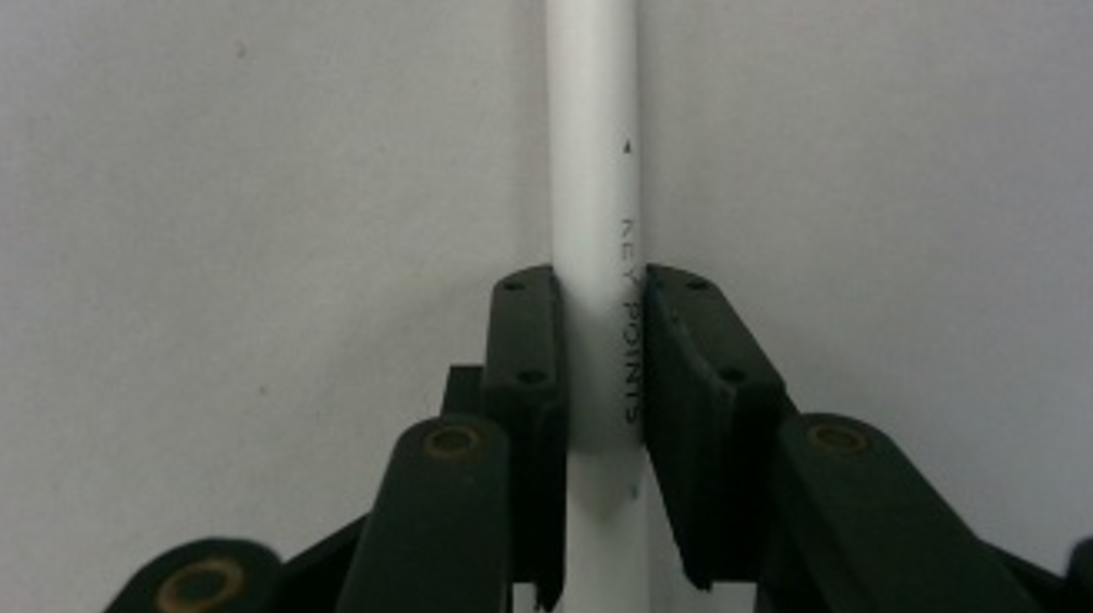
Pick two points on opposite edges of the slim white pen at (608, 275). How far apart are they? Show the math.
Actual size ~ 1.0 cm
Edges: (556, 277), (640, 275)
Size in pixels = sqrt((640 - 556)**2 + (277 - 275)**2) = 84 px
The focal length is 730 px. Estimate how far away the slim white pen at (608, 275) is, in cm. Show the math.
Depth = focal length * actual size / size in pixels = 730 * 1.0 / 84 = 8.7 cm
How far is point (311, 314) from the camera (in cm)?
11.4
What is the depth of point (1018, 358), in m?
0.112
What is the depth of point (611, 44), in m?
0.092
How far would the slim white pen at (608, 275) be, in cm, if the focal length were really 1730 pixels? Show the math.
Depth = focal length * actual size / size in pixels = 1730 * 1.0 / 84 = 20.6 cm
